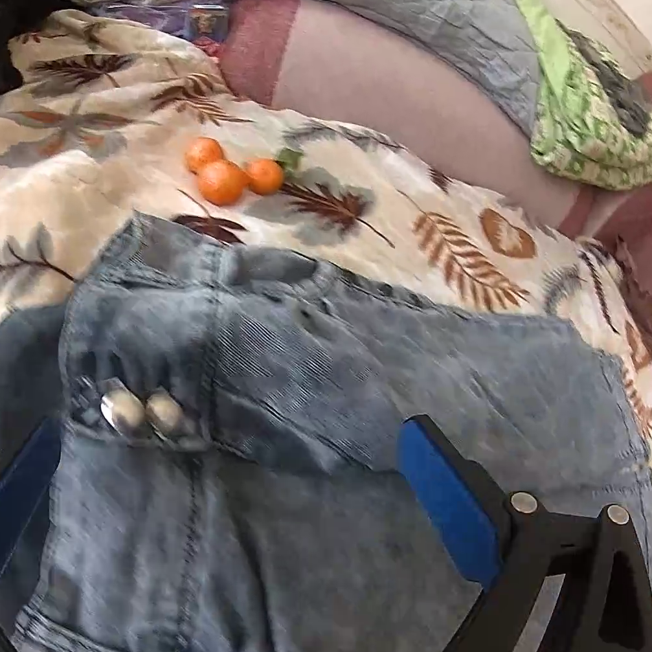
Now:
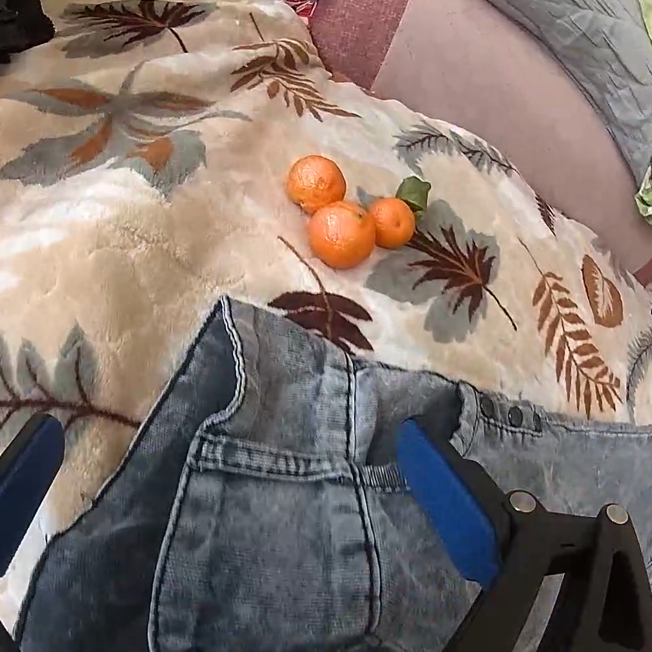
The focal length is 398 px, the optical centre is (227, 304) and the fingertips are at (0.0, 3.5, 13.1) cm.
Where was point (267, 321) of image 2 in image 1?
[162, 224]
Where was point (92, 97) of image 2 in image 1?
[52, 116]
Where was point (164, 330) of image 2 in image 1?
[95, 232]
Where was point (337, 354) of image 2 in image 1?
[212, 240]
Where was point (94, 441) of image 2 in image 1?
[47, 283]
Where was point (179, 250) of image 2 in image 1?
[104, 189]
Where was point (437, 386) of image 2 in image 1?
[295, 258]
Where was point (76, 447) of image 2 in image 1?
[35, 285]
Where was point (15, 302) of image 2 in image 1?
[3, 219]
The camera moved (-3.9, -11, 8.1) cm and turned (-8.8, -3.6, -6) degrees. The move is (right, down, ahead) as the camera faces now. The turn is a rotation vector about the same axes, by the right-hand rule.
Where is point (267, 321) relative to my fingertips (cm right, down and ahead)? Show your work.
Match in image 1: (162, 224)
Lens distortion: small
With the camera's turn undone = (162, 224) rotated by (8.8, 3.6, 6) degrees = (197, 153)
Parallax in y = 153 − 321 = -168 px
Pixels from centre = 153 − 304 = -151 px
Depth = (focal length × move down − pixels from centre × move ahead) ÷ parallax = (398 × (-11) − (-151) × 8.1) ÷ (-168) = (-4378 − (-1223.1)) ÷ (-168) = -3154.9 ÷ (-168) = 18.8 cm
Right of the camera = (x − centre x) × depth ÷ focal length = (267 − 227) × 18.8 ÷ 398 = 1.9 cm
Down from the camera = (y − centre y) × depth ÷ focal length = (321 − 304) × 18.8 ÷ 398 = 0.8 cm
Offset = (right, down, depth) − fingertips = (1.9, 0.8, 18.8) − (0.0, 3.5, 13.1) = (1.9, -2.7, 5.7) cm
Between the fingers? no
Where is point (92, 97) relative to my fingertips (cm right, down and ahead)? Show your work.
Match in image 1: (52, 116)
Lens distortion: too large to triangulate
Depth by eye ≈ 21.7 cm
Right of the camera ≈ -8.5 cm
Down from the camera ≈ -13.1 cm
Offset = (right, down, depth) − fingertips = (-8.5, -13.1, 21.7) − (0.0, 3.5, 13.1) = (-8.5, -16.6, 8.6) cm
Between the fingers? no
